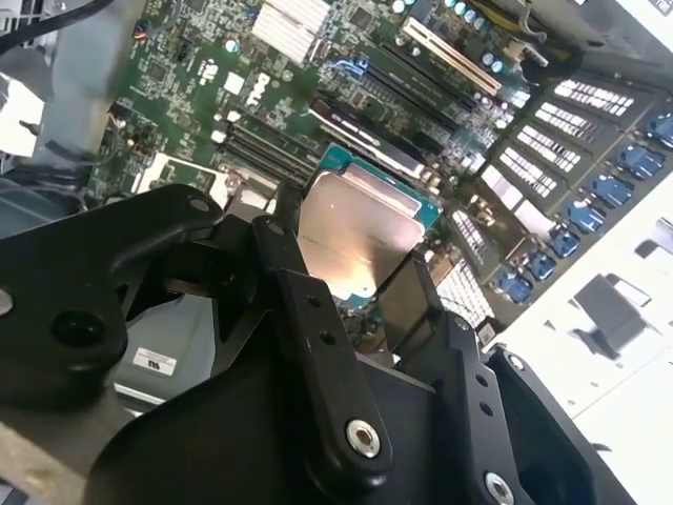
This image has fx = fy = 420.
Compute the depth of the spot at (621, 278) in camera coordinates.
I'd say 44.1 cm.

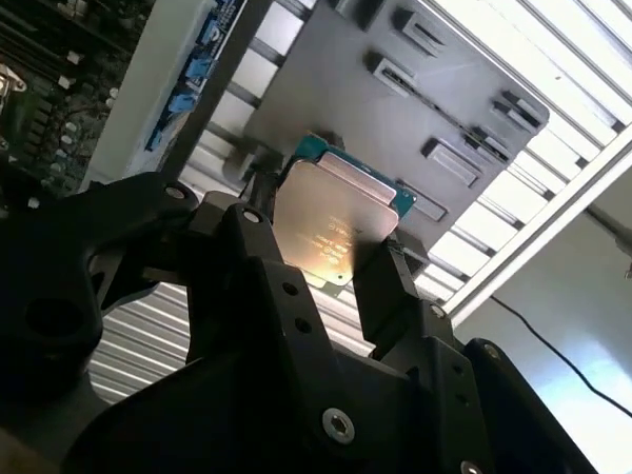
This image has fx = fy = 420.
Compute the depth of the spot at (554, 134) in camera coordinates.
I'd say 38.0 cm.

